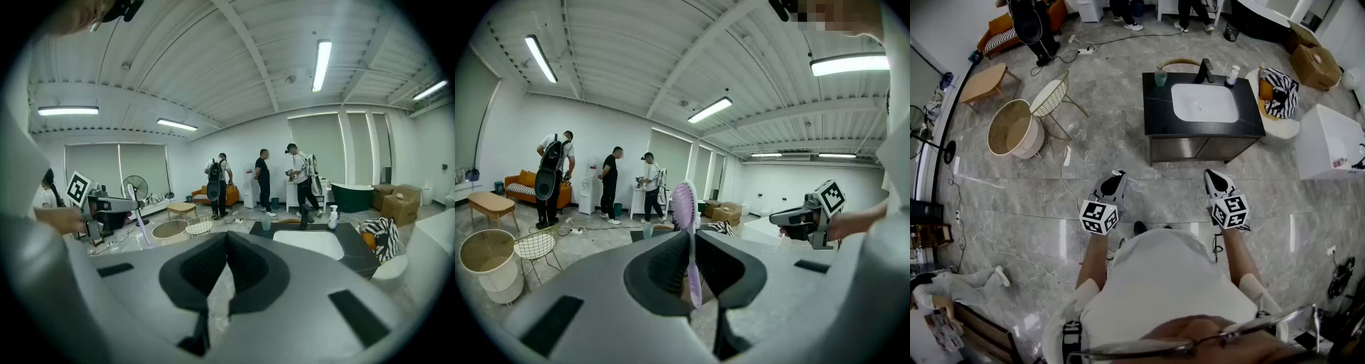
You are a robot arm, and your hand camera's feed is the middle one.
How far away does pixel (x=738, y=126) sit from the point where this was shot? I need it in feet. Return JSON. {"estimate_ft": 7.7}
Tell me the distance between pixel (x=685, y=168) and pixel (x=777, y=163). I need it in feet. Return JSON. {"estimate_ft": 12.4}
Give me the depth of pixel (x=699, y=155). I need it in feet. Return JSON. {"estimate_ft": 13.4}
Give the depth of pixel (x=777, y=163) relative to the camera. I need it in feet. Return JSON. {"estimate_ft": 12.1}
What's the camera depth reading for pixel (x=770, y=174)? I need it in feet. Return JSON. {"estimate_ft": 13.9}
